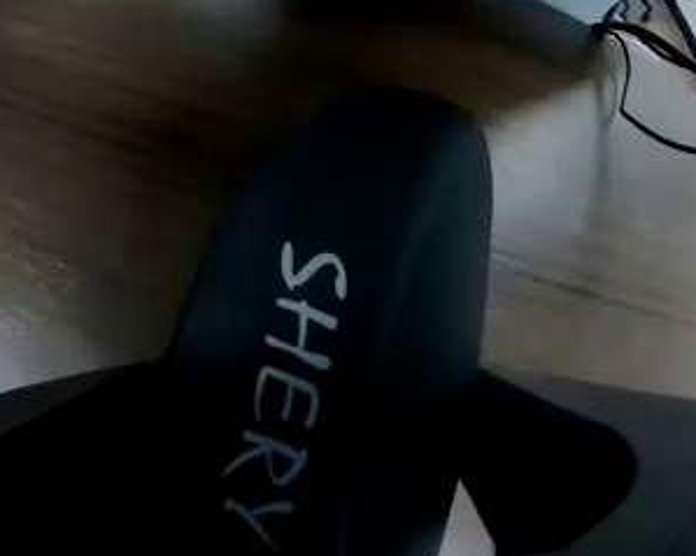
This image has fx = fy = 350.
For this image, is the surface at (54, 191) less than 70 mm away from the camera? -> No.
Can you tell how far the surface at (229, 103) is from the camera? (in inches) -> 4.8 in.
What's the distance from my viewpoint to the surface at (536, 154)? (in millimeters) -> 150 mm.
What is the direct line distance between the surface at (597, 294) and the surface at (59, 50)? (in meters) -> 0.270 m.
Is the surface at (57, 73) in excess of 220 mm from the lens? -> No.
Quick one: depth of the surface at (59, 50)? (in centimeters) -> 10.8 cm.
